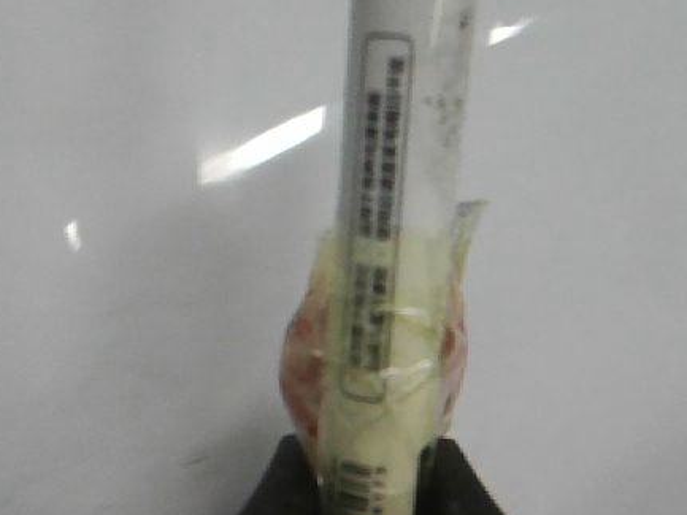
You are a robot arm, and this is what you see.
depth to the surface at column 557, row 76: 19 cm
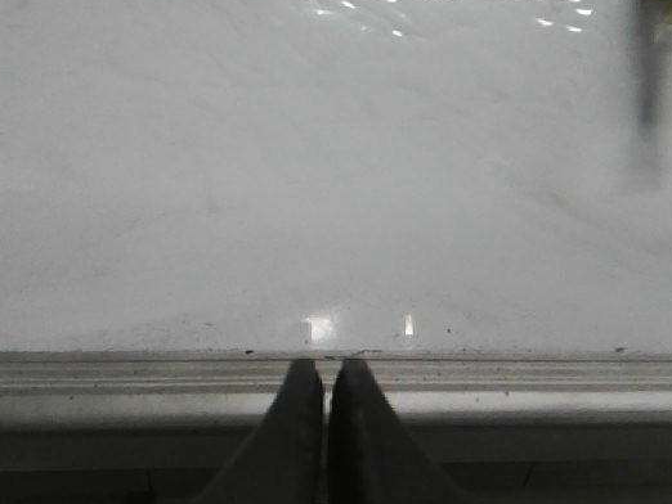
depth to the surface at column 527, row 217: 20 cm
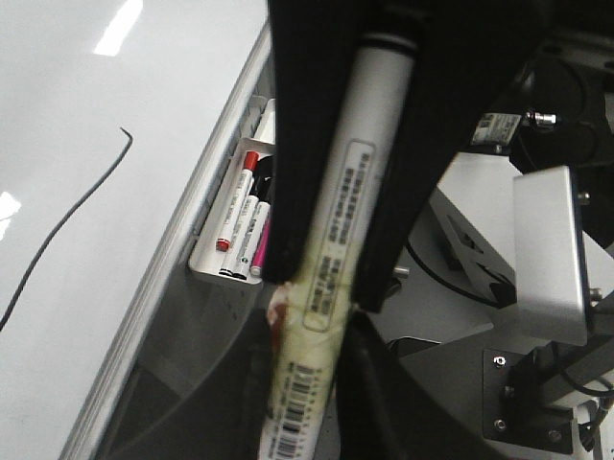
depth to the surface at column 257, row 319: 10 cm
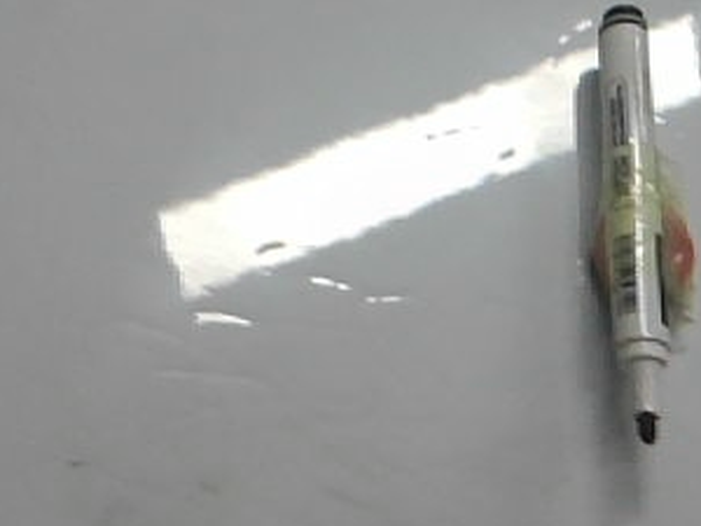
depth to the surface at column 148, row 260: 32 cm
